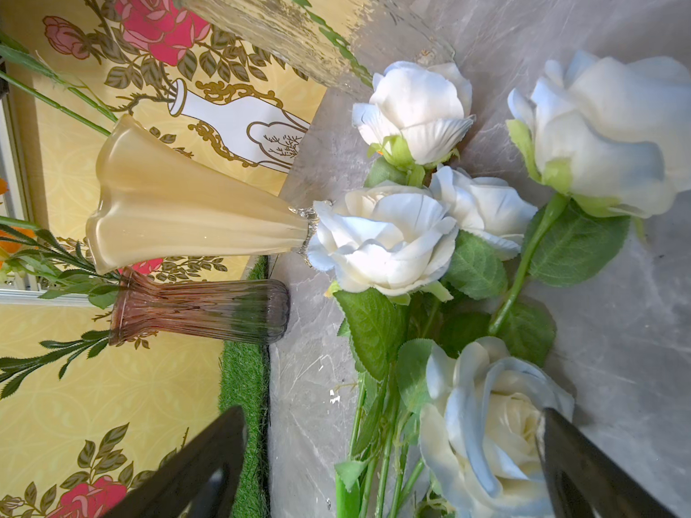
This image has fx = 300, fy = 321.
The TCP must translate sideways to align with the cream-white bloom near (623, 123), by 0.09 meters to the right.
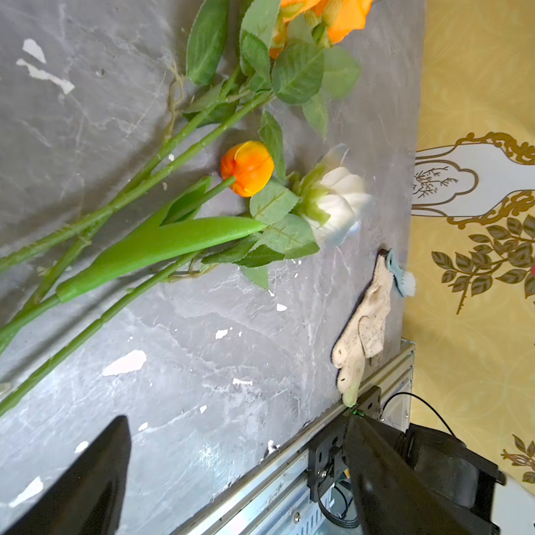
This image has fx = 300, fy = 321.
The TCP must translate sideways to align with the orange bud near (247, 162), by 0.01 meters to the right.
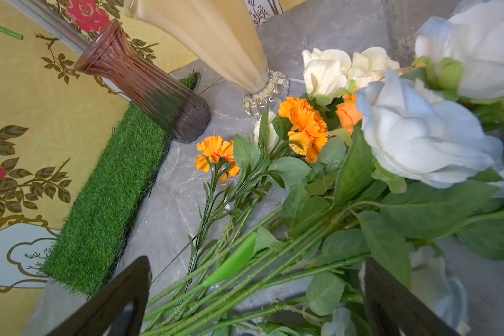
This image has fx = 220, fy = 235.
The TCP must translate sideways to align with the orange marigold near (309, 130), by 0.06 meters to the right.
